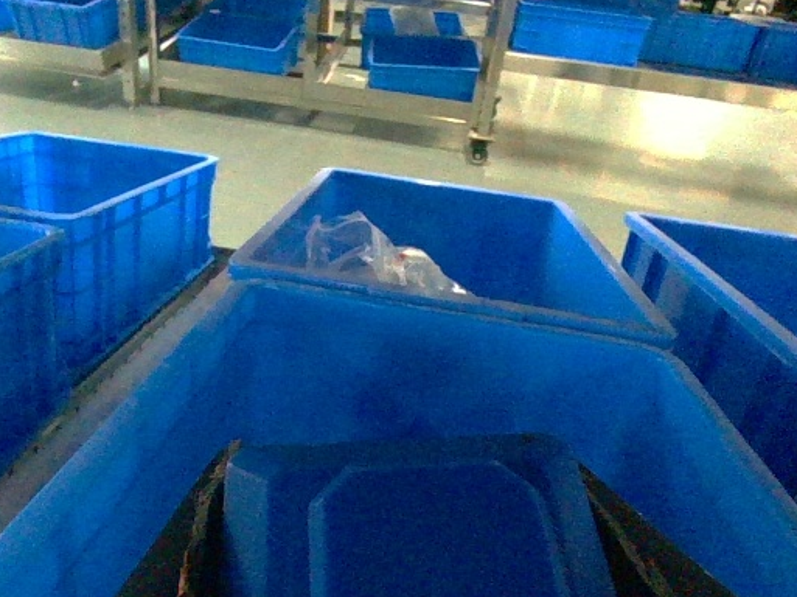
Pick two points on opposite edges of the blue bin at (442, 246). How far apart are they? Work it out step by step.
True size ≈ 34.5 cm
Opposite edges: (272, 219), (626, 276)
Apparent size = √((626 - 272)² + (276 - 219)²) = 359 px
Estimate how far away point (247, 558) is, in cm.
7.1
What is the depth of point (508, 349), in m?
0.46
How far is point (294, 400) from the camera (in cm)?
50.4
